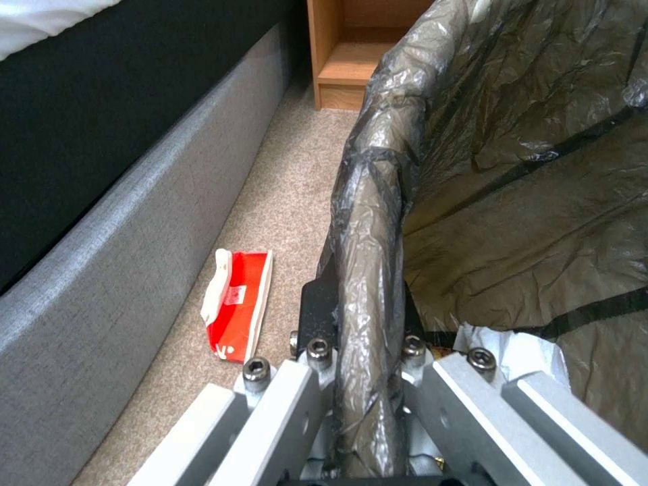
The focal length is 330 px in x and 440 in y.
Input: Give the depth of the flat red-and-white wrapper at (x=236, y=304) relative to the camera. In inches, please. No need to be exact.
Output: 21
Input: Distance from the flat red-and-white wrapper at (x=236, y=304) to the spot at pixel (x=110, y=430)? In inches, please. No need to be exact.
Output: 9
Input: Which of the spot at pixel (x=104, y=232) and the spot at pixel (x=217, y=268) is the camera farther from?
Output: spot at pixel (x=217, y=268)
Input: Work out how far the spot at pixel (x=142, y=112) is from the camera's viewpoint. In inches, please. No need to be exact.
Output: 19
